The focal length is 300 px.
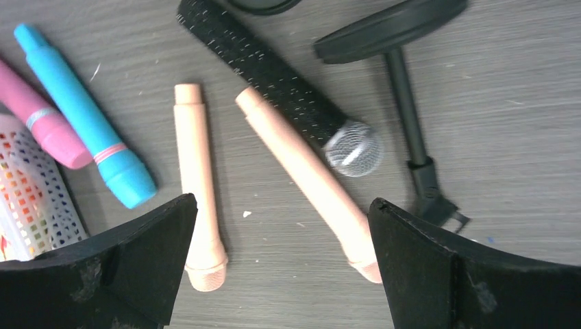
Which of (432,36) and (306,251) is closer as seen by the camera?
(432,36)

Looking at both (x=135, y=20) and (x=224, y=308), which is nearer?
(x=135, y=20)

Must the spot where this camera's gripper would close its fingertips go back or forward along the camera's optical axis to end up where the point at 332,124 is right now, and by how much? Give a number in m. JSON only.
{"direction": "forward", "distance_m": 0.112}

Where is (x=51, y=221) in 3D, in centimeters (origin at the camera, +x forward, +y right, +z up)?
(34.9, -28.0, -6.4)

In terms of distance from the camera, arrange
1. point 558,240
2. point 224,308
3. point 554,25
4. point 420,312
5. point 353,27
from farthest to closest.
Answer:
point 224,308, point 558,240, point 554,25, point 353,27, point 420,312

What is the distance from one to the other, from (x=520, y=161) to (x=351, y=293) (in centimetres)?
22.2

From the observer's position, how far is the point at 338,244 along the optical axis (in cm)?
33.5

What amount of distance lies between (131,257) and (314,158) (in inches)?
8.43

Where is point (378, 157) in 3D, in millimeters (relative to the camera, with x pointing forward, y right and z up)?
(262, 81, 10)

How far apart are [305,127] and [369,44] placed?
106mm

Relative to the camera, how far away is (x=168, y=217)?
0.383 ft

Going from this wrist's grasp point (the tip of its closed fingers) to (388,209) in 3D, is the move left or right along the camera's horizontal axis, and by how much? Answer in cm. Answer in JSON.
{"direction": "right", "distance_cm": 4.6}

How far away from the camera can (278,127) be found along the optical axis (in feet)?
0.931

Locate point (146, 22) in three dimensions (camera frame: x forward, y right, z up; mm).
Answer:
(312, -149, 154)

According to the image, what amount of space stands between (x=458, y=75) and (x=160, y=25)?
29.8 centimetres

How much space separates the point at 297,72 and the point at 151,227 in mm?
205

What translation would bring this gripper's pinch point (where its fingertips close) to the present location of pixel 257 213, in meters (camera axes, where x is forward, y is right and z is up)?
(0.197, -0.031, -0.035)

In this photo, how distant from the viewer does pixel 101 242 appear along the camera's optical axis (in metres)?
0.088

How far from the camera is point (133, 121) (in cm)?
34.8

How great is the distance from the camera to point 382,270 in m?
0.129

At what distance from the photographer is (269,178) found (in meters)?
0.331

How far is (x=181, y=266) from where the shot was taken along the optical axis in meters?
0.133

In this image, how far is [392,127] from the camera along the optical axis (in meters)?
0.289

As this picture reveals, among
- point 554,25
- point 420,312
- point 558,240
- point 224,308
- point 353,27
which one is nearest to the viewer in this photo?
point 420,312

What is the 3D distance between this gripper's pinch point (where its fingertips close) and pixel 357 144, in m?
0.128

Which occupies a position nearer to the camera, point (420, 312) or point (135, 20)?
point (420, 312)

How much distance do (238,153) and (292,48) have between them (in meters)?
0.125
